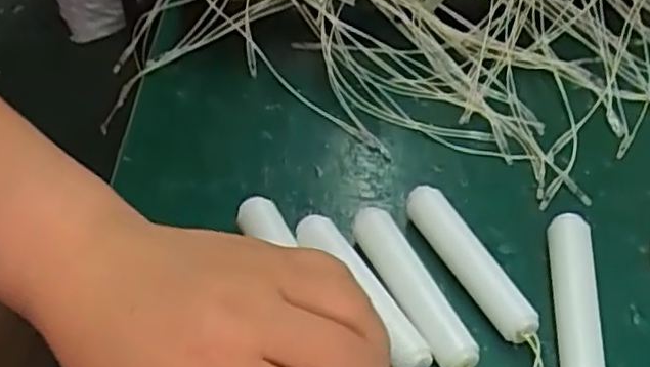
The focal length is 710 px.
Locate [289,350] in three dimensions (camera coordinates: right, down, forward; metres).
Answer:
(-0.012, 0.057, 0.242)

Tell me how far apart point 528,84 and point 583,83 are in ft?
0.114

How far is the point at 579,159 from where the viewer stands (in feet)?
1.276

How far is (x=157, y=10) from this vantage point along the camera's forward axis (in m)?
0.477

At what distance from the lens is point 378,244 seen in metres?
0.327

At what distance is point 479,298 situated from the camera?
1.010ft

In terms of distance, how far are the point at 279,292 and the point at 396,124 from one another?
0.185 metres

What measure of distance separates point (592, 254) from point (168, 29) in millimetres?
316

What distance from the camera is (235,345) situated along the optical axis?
23.7 cm

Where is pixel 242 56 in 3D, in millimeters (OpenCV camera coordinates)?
(-53, -81, 459)

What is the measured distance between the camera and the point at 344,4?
43.9cm

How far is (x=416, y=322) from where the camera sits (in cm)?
29.6

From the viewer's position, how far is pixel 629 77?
438 millimetres

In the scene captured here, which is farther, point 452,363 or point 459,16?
point 459,16

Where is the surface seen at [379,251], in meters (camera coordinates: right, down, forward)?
(0.025, 0.031, 0.326)

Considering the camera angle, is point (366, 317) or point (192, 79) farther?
point (192, 79)

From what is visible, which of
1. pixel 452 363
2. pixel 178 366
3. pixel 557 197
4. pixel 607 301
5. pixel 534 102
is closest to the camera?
pixel 178 366

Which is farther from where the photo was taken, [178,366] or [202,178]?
[202,178]

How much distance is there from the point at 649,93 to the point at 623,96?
19 mm

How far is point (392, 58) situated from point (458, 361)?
0.709 feet

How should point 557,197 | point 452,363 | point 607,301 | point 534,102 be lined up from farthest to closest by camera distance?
point 534,102, point 557,197, point 607,301, point 452,363

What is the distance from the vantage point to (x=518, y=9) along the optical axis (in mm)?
460

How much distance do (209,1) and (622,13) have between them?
0.266m
